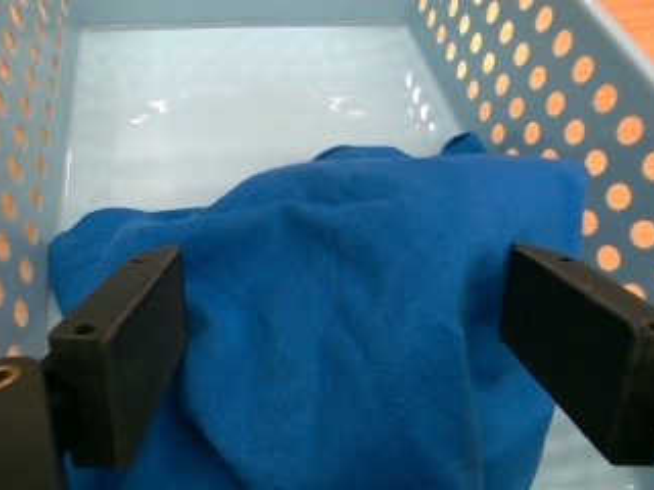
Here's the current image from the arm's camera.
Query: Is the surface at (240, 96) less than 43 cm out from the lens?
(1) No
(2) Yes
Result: (2) Yes
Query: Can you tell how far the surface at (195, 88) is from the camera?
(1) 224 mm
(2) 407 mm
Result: (1) 224 mm
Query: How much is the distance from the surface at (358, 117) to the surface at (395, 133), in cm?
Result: 2.1 cm
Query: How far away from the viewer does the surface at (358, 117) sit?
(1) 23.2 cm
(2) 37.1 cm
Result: (1) 23.2 cm
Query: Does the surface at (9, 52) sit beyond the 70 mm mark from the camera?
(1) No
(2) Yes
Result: (2) Yes
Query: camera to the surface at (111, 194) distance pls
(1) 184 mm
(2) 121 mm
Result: (1) 184 mm
